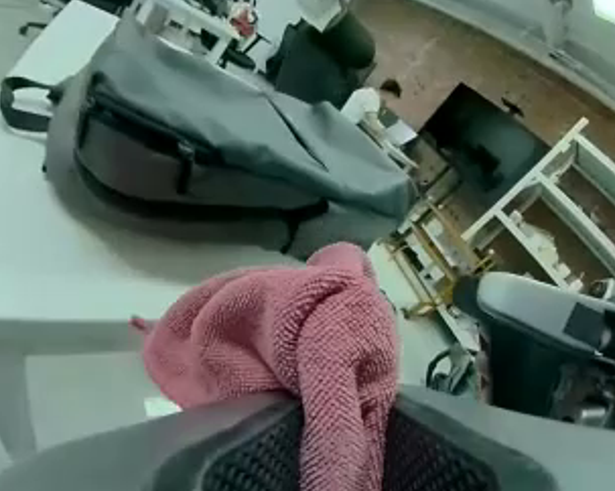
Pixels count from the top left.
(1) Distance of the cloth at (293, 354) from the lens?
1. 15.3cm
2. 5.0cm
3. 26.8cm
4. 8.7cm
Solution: 4
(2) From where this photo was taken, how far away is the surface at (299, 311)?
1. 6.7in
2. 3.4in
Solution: 2
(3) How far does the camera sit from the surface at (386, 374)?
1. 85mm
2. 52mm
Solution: 1
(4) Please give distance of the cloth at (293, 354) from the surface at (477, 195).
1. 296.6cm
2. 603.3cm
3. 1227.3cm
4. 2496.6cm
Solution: 1
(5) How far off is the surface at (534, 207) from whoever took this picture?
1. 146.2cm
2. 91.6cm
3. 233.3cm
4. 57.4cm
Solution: 3
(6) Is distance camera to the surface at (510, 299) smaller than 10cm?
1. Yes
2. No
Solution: 2
